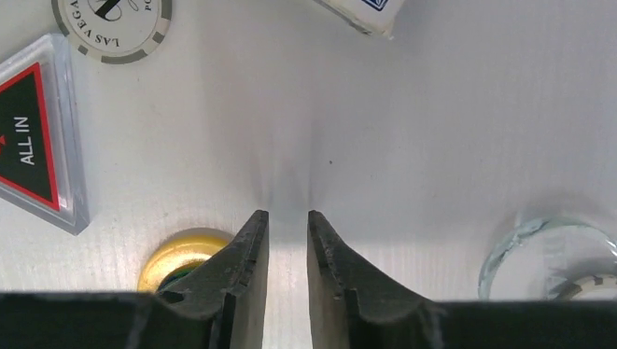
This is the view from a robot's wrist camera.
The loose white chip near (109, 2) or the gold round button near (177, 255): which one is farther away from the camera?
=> gold round button
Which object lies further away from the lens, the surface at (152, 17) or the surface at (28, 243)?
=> surface at (28, 243)
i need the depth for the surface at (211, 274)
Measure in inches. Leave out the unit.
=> 3.4
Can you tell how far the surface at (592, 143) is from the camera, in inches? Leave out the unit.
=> 6.2
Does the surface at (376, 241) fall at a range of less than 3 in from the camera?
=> no
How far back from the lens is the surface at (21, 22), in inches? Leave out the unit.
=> 5.2
